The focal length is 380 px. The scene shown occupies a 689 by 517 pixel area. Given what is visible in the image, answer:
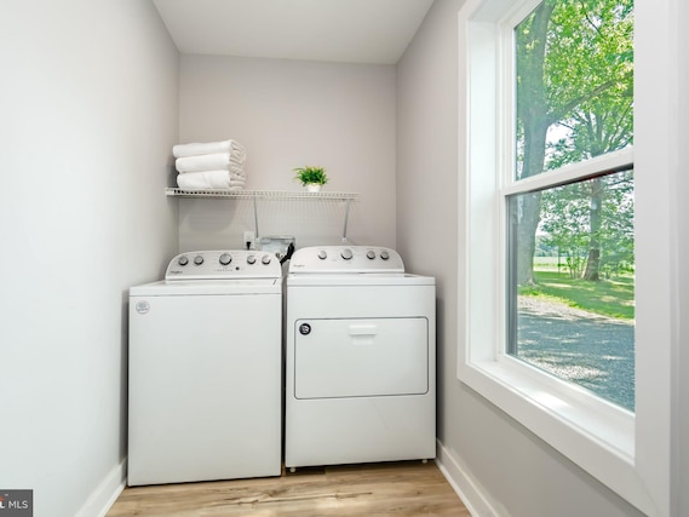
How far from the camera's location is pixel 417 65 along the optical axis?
7.25 ft

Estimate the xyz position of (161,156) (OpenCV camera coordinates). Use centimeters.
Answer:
(-101, -56, 211)

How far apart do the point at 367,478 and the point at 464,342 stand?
2.55 ft

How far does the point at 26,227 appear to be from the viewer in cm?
103

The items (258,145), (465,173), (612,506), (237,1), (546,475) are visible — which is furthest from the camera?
(258,145)

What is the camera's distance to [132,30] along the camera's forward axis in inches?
66.9

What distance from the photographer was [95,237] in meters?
1.39

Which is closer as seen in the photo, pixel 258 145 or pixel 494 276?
pixel 494 276

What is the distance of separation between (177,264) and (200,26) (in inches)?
52.7

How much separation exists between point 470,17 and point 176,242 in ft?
6.52

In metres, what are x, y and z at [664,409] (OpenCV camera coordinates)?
(0.63, 0.30, 0.77)

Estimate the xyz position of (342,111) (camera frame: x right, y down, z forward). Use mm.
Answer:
(-18, -979, 2570)

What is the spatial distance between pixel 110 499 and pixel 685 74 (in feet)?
7.27

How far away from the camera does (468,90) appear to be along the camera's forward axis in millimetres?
1581

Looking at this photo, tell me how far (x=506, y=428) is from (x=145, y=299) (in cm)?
150

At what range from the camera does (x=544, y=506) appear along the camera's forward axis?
1140mm

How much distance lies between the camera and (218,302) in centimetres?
168

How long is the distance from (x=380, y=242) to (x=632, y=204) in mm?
1716

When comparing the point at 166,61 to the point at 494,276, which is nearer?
the point at 494,276

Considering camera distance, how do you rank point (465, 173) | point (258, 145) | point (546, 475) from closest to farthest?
point (546, 475) → point (465, 173) → point (258, 145)

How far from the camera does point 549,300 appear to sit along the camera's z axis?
132cm

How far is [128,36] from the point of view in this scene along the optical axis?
1661mm

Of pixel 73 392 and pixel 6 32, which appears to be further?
pixel 73 392
